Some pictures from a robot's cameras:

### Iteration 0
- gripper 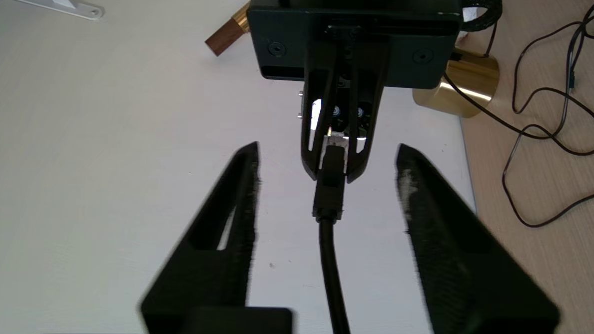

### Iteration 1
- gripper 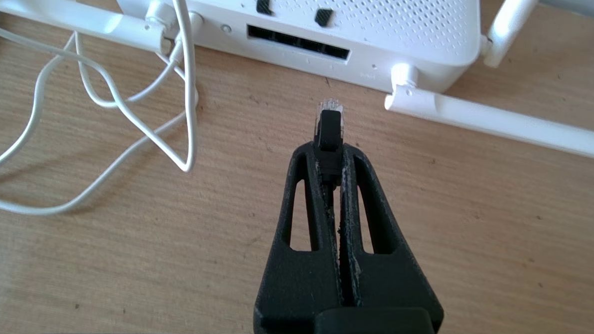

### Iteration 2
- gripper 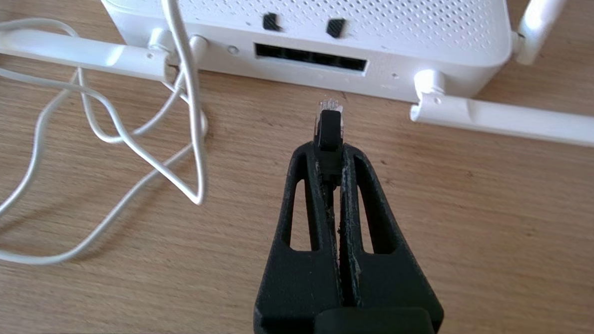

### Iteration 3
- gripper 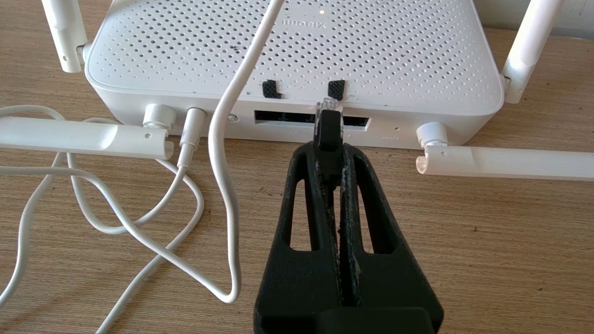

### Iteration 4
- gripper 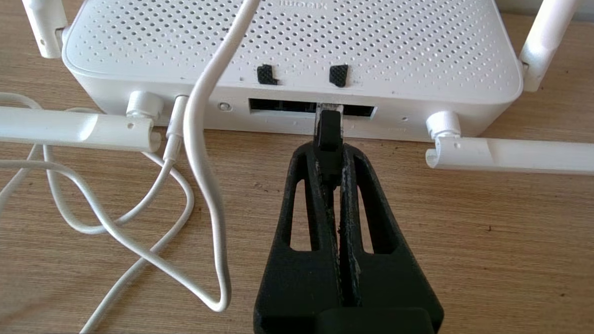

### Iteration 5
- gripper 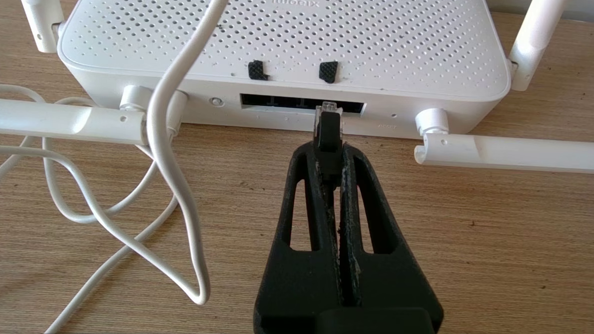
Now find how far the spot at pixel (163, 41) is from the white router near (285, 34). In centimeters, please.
5 centimetres
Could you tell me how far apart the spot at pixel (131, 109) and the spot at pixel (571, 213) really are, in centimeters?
20 centimetres
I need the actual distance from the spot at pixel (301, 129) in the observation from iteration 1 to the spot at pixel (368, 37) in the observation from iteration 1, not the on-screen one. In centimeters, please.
6 centimetres
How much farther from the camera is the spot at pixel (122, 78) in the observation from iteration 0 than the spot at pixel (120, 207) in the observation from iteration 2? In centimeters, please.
42 centimetres
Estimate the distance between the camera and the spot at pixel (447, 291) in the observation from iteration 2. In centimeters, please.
14 centimetres
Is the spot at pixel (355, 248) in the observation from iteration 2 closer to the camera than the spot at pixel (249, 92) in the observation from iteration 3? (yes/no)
yes
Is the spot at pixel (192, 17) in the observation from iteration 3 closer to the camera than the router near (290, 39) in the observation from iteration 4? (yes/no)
no
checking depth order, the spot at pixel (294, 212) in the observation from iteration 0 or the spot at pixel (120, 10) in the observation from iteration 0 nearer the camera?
the spot at pixel (294, 212) in the observation from iteration 0
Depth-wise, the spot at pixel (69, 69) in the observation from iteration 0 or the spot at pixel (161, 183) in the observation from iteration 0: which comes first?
the spot at pixel (161, 183) in the observation from iteration 0
